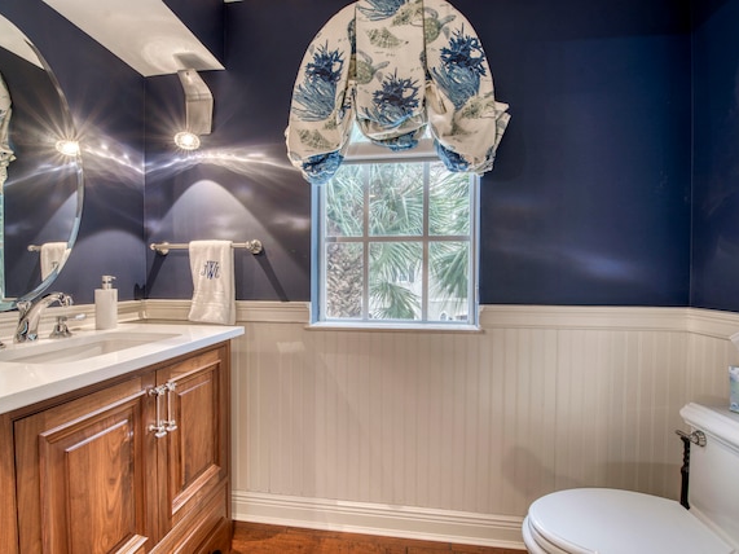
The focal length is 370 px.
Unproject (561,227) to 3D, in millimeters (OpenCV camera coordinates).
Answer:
(787, -205, 1557)

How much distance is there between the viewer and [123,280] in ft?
5.38

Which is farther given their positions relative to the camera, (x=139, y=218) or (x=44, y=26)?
(x=139, y=218)

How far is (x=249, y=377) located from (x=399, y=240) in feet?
3.09

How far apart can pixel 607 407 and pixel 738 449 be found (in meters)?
0.52

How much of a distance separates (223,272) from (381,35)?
113cm

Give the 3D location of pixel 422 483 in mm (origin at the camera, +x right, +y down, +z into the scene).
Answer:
(227, 895, 1616)

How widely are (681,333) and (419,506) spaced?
1288mm

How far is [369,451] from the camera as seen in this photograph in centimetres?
164

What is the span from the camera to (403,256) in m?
1.74

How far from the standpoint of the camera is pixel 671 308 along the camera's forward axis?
4.98ft

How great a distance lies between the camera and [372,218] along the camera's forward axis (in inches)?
68.7

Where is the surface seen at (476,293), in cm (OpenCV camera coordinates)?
(46, 7, 161)

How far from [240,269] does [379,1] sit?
121cm

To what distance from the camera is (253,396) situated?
5.58 feet

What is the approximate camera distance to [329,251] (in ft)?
5.80

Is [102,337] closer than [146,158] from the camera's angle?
Yes

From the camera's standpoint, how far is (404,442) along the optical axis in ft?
5.31

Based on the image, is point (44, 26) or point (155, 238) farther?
point (155, 238)

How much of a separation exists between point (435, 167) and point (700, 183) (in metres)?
1.01

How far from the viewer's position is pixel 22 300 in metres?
1.20
